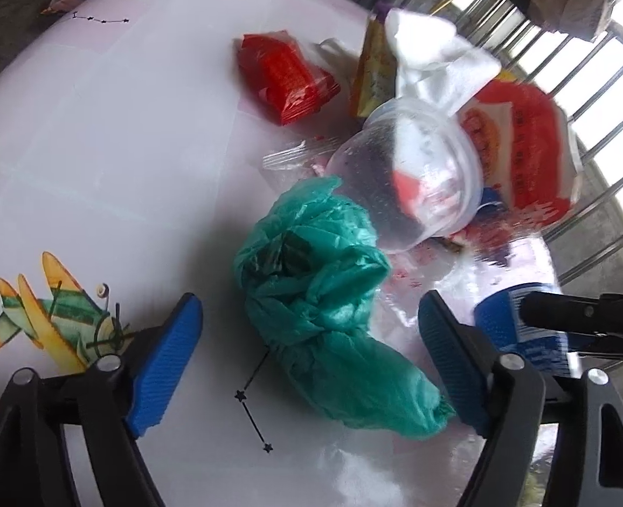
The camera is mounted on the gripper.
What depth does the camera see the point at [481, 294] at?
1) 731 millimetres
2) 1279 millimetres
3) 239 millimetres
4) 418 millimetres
3
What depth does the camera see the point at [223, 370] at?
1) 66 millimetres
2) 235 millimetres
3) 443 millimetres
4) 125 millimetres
4
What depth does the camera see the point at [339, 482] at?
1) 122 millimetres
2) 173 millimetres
1
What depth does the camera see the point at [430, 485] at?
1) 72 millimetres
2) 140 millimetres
2
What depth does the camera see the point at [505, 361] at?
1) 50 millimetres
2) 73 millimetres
2
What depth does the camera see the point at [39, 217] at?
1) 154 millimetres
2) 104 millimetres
2
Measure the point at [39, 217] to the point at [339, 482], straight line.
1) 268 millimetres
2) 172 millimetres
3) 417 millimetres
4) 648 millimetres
2
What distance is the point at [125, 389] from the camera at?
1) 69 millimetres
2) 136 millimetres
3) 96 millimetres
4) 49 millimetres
1
